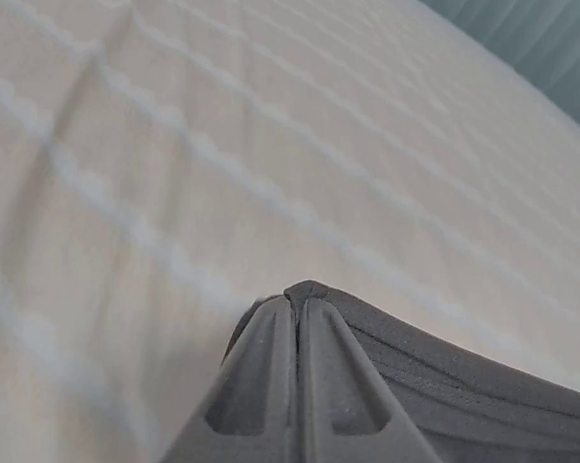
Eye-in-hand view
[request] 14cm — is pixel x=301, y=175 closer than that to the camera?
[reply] no
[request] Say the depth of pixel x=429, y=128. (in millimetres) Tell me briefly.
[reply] Looking through the camera, pixel x=429, y=128 is about 376mm away.
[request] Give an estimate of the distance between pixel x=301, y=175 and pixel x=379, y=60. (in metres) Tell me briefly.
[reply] The direct distance between pixel x=301, y=175 and pixel x=379, y=60 works out to 0.294m.
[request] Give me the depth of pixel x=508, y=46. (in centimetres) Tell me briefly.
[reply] Pixel x=508, y=46 has a depth from the camera of 113.6cm.
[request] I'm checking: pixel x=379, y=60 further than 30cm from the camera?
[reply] yes
